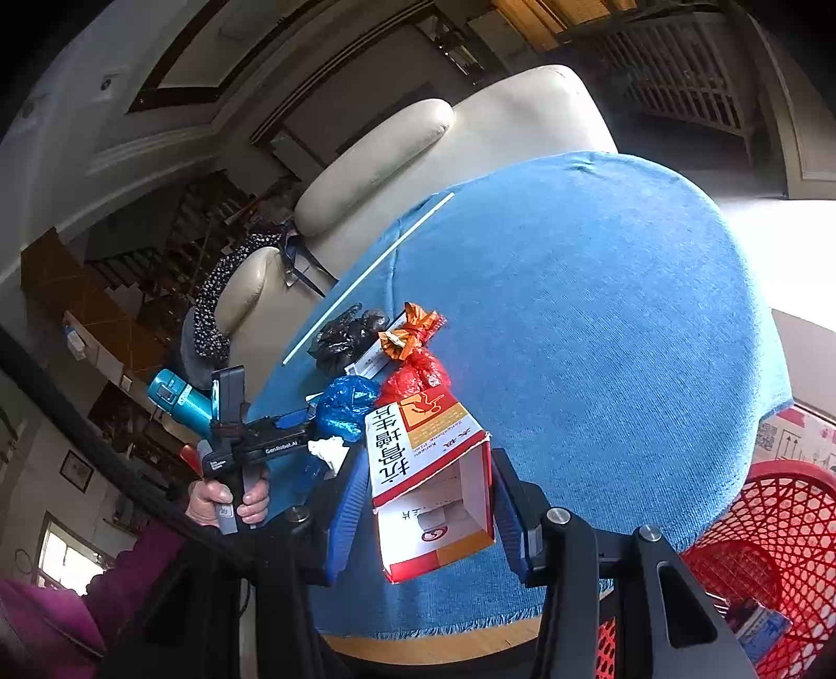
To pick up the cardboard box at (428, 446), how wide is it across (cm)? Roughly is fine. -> 4 centimetres
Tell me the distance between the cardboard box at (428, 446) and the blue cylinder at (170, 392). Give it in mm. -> 500 millimetres
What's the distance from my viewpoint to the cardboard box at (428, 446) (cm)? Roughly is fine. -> 11 centimetres
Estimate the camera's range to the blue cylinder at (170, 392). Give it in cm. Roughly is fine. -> 40 centimetres
